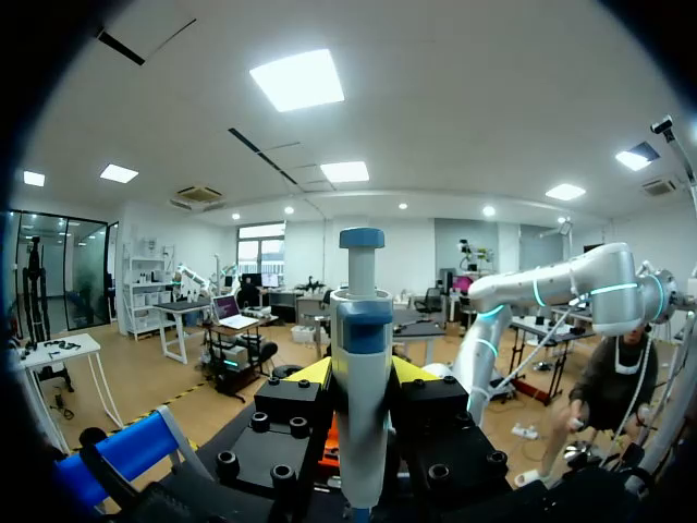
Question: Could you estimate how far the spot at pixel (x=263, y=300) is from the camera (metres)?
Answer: About 5.199m.

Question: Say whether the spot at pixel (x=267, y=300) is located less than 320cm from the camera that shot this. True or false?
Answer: false

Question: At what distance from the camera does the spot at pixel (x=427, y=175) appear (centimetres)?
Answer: Close to 310.7cm.

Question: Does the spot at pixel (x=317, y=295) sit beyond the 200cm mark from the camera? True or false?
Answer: true

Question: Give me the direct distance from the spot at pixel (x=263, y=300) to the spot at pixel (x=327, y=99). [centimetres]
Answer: Around 475.3cm, point to point.

